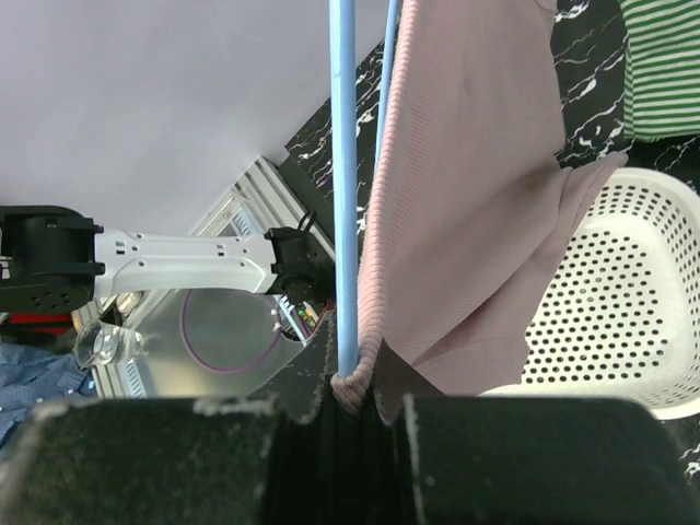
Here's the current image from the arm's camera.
How far is the surface at x=585, y=244 from where the picture was taken? In millimeters, please. No need to be exact. Answer in a sentence.
=> The depth is 500 mm.
Estimate how far from the lens the bunched pink strap at x=352, y=385 is. In millimeters, please. No need to be exact. Answer in a sentence.
=> The depth is 90 mm.
Say the depth of the surface at x=13, y=350. In millimeters, please. No need to be exact. Tell me briefly.
=> Approximately 1250 mm.
From where the camera is, is the surface at x=329, y=127 the more distant one compared to the surface at x=113, y=107? Write 1 for yes and 0 for no.
=> 1
Camera-to-surface at x=562, y=307 range? In millimeters, please. No need to be exact. Tell me briefly.
=> Somewhere near 495 mm.
Estimate the true distance between the bunched pink strap at x=352, y=385 and the surface at x=13, y=350. In millimeters, please. No need to be exact. Tell me briefly.
=> About 1550 mm, straight-line.
